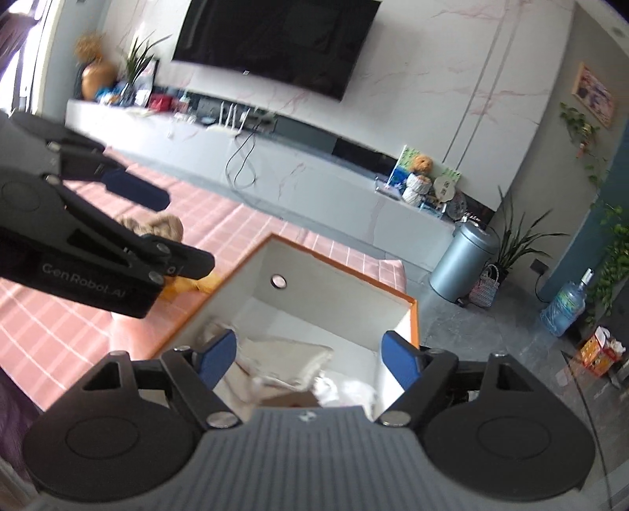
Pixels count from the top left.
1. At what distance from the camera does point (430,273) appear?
1.65 m
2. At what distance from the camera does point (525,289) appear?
1.82 m
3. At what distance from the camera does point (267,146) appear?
1.55 m
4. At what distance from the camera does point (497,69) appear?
1.19 m
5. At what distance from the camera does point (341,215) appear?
1.63 m
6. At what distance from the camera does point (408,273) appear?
1.58 m
